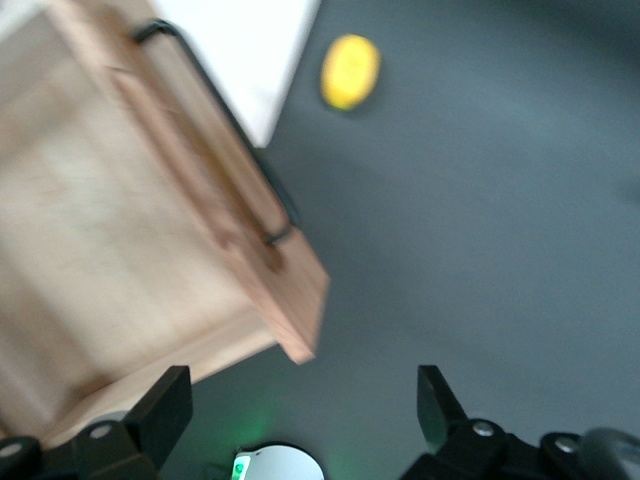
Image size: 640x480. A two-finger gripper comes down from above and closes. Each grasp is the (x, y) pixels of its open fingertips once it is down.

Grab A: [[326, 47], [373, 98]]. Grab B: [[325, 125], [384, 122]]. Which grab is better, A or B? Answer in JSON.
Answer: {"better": "A", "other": "misses"}

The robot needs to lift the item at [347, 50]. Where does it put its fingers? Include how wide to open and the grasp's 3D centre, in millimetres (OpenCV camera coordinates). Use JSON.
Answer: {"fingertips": [[321, 73], [379, 74]], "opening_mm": 70, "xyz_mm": [31, -204, 470]}

